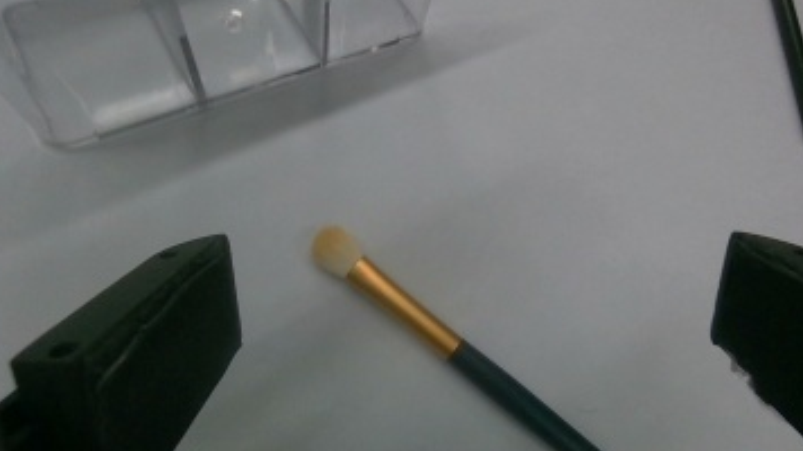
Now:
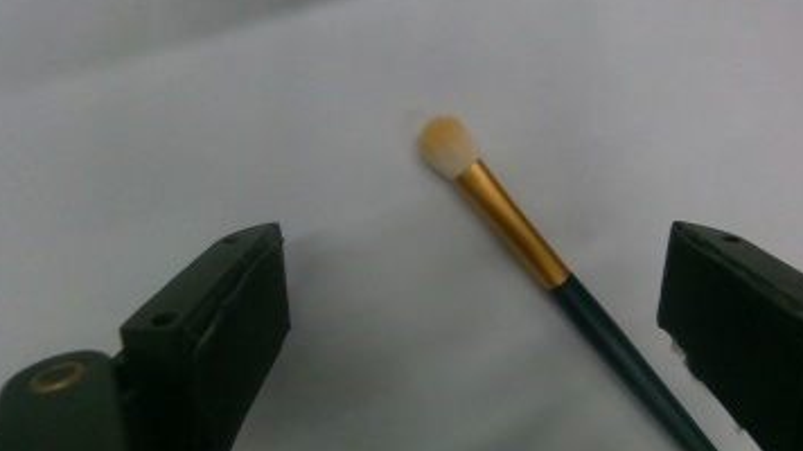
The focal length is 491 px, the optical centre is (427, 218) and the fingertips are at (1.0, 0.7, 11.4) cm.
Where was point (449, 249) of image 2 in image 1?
[345, 337]
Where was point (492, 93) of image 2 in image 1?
[370, 203]
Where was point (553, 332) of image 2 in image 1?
[459, 399]
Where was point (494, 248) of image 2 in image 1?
[390, 331]
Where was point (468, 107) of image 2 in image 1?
[351, 220]
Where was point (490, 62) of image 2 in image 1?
[365, 179]
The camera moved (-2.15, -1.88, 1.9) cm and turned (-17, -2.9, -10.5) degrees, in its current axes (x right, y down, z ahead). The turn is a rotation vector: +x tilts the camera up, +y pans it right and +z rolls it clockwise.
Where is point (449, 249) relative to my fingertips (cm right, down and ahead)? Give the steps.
Same point in image 1: (345, 337)
Lens distortion: small
Without the rotation = (345, 337) rotated by (17, 2.9, 10.5) degrees = (365, 175)
Parallax in x = 365 - 449 = -84 px
Pixels from centre = 365 - 427 = -62 px
Depth = (focal length * move right - pixels from centre * move ahead) / parallax = (491 * (-2.15) - (-62) * 1.9) / (-84) = (-1055.65 - (-117.8)) / (-84) = -937.85 / (-84) = 11.2 cm
Right of the camera = (x - centre x) * depth / focal length = (449 - 427) * 11.2 / 491 = 0.5 cm
Down from the camera = (y - centre y) * depth / focal length = (249 - 218) * 11.2 / 491 = 0.7 cm
From the fingertips = (right, down, depth) - fingertips = (0.5, 0.7, 11.2) - (1.0, 0.7, 11.4) = (-0.5, 0.0, -0.2) cm
Is that point where the fingertips would close? yes
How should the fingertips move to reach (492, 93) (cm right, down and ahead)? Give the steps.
Same point in image 1: (370, 203)
Lens distortion: small
Without the rotation = (370, 203) rotated by (17, 2.9, 10.5) degrees = (410, 44)
Parallax in x = 410 - 492 = -82 px
Pixels from centre = 410 - 427 = -17 px
Depth = (focal length * move right - pixels from centre * move ahead) / parallax = (491 * (-2.15) - (-17) * 1.9) / (-82) = (-1055.65 - (-32.3)) / (-82) = -1023.35 / (-82) = 12.5 cm
Right of the camera = (x - centre x) * depth / focal length = (492 - 427) * 12.5 / 491 = 1.7 cm
Down from the camera = (y - centre y) * depth / focal length = (93 - 218) * 12.5 / 491 = -3.2 cm
From the fingertips = (right, down, depth) - fingertips = (1.7, -3.2, 12.5) - (1.0, 0.7, 11.4) = (0.7, -3.9, 1.1) cm
Is that point where the fingertips would close? no
